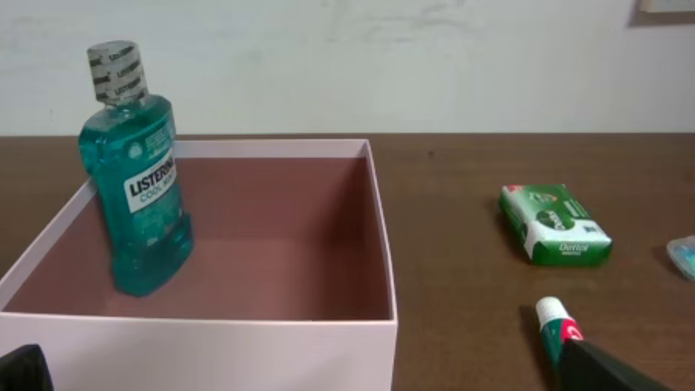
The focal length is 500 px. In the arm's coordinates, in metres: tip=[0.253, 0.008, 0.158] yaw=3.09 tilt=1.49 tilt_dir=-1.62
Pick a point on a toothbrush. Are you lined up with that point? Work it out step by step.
Toothbrush: at (694, 257)
Spot straight below the gripper: below the picture
Gap right in the picture ≈ 0.293 m
Gap up in the picture ≈ 0.235 m
Picture right, in the arm's axes = (cos(yaw), sin(yaw)) = (cos(3.09), sin(3.09)) = (-0.999, 0.052)
Picture up, in the arm's axes = (-sin(yaw), cos(yaw)) = (-0.052, -0.999)
Move = gap right * picture right + gap up * picture up = 0.293 * (-0.999, 0.052) + 0.235 * (-0.052, -0.999) = (-0.305, -0.220) m
New position = tip + move = (0.253, 0.008) + (-0.305, -0.220) = (-0.052, -0.212) m
Length of the move = sqrt((-0.305)^2 + (-0.220)^2) = 0.376 m
Lined up (within 0.02 m)? 0.376 >= 0.02, so no
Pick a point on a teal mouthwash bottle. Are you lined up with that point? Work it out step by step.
Teal mouthwash bottle: at (128, 133)
Spot straight below the gripper: below the picture
Gap right in the picture ≈ -0.105 m
Gap up in the picture ≈ 0.223 m
Picture right, in the arm's axes = (cos(yaw), sin(yaw)) = (cos(3.09), sin(3.09)) = (-0.999, 0.052)
Picture up, in the arm's axes = (-sin(yaw), cos(yaw)) = (-0.052, -0.999)
Move = gap right * picture right + gap up * picture up = -0.105 * (-0.999, 0.052) + 0.223 * (-0.052, -0.999) = (0.093, -0.228) m
New position = tip + move = (0.253, 0.008) + (0.093, -0.228) = (0.346, -0.220) m
Length of the move = sqrt(0.093^2 + (-0.228)^2) = 0.246 m
Lined up (within 0.02 m)? 0.246 >= 0.02, so no
